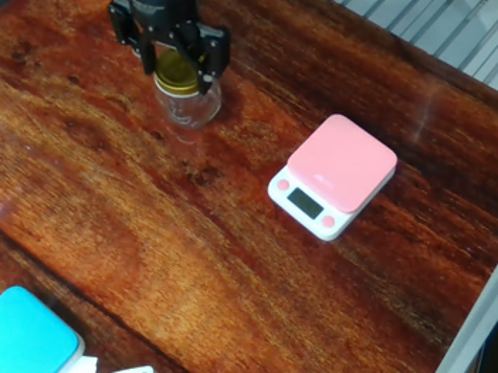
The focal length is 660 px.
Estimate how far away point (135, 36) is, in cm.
76.6
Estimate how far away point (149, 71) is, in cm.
78.4
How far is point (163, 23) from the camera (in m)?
0.672
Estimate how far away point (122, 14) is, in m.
0.732
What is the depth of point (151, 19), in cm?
67.0
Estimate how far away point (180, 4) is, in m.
0.663
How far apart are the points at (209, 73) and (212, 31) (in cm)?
5.3
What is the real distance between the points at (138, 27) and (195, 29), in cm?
10.2
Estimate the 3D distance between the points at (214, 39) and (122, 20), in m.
0.118
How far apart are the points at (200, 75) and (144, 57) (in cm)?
7.6
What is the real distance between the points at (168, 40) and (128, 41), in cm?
7.1
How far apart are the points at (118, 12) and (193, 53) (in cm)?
9.4
